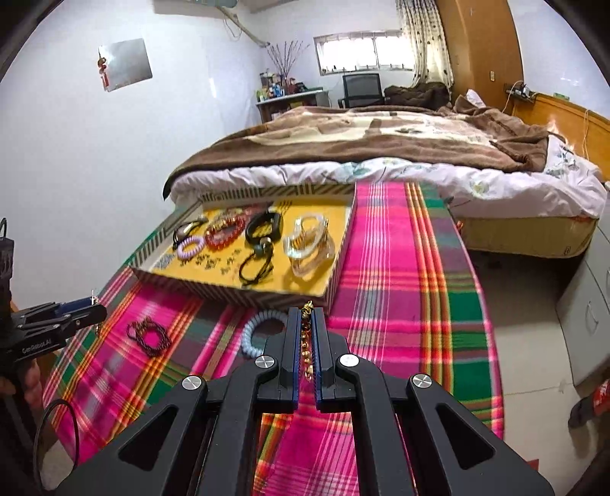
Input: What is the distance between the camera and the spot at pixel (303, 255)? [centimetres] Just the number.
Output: 23.7
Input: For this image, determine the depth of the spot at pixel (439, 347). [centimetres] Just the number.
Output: 16.7
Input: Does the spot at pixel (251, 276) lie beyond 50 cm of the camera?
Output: no
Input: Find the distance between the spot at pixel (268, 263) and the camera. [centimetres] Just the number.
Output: 27.6
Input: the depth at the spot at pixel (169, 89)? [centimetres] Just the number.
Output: 121.9
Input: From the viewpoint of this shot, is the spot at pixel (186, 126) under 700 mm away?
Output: no
